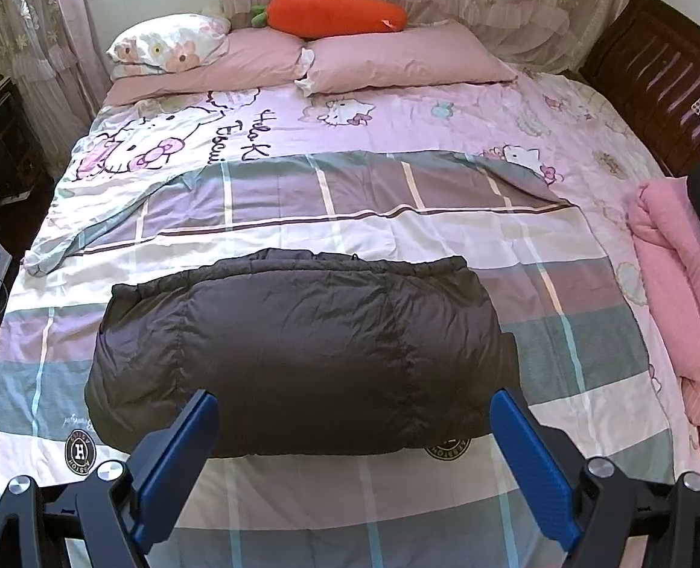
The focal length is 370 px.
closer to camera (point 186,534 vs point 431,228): point 186,534
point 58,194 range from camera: 78 cm
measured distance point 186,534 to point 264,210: 62 cm
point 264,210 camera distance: 74 cm
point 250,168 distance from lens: 81 cm
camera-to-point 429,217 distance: 74 cm
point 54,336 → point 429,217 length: 81 cm
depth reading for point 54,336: 57 cm
